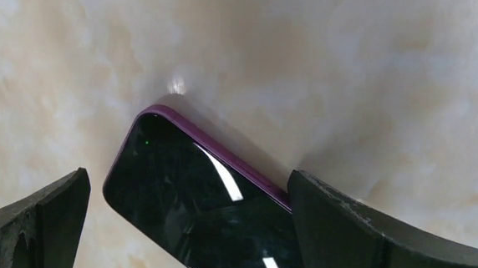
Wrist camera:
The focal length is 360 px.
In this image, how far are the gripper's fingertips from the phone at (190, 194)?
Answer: 1.8cm
